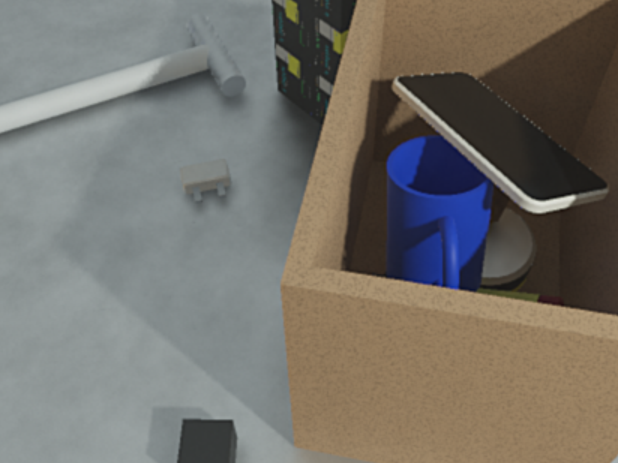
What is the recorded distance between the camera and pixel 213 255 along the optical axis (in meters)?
0.640

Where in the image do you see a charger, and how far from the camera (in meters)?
(206, 179), 0.672 meters

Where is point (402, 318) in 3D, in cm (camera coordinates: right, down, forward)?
(4.6, 4.3, 36.2)

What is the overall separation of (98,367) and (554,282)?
14.86 inches

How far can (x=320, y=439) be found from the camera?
514 mm

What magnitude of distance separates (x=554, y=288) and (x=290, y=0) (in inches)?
13.24

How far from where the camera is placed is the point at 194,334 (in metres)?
0.593

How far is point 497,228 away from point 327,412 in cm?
22.8

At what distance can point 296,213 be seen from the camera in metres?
0.666

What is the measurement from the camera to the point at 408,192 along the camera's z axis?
0.451 meters

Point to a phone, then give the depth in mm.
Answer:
[501,141], 473 mm

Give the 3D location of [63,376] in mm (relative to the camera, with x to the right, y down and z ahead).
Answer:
(-191, 113, 573)

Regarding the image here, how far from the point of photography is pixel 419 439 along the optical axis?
0.478 m

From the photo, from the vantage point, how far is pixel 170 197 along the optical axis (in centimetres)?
68.0

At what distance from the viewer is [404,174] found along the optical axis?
0.503m

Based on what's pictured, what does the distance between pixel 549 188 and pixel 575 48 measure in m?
0.171
